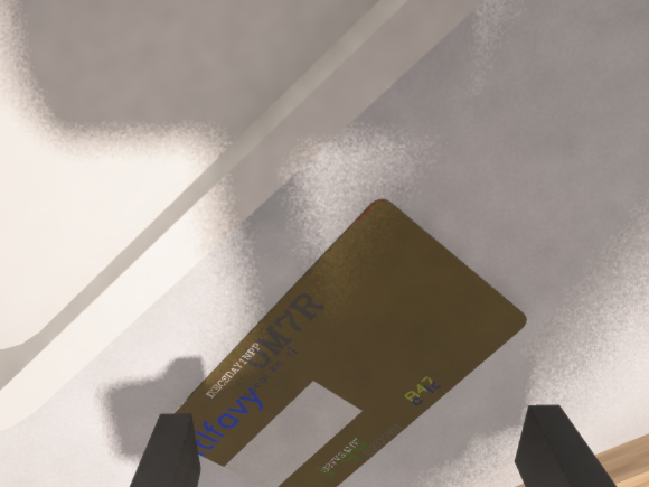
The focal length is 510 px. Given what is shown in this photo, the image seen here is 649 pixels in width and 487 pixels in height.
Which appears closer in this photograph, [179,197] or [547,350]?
[179,197]

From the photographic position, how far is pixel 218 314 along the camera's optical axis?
11.9cm

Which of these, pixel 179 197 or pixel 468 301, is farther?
pixel 468 301

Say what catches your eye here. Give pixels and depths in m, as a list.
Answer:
- card [348, 357]: 0.128 m

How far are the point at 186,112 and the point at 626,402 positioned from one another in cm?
14.3

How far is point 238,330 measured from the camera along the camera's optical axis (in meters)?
0.122

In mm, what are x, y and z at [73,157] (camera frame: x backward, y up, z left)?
(-96, 17, 48)

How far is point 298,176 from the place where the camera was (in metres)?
0.106

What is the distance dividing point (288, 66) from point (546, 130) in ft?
0.184

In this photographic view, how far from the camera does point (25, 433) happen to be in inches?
5.06

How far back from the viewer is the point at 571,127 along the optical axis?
10.8cm

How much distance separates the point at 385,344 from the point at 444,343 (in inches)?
0.61

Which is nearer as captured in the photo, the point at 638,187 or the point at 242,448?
the point at 638,187

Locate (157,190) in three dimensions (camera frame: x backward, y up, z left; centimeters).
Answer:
(-10.1, 1.1, 3.4)

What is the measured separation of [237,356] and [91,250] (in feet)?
0.140

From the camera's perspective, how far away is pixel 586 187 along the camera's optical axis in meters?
0.115

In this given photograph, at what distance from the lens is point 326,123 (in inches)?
3.16

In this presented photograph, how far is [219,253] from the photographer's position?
0.367 ft
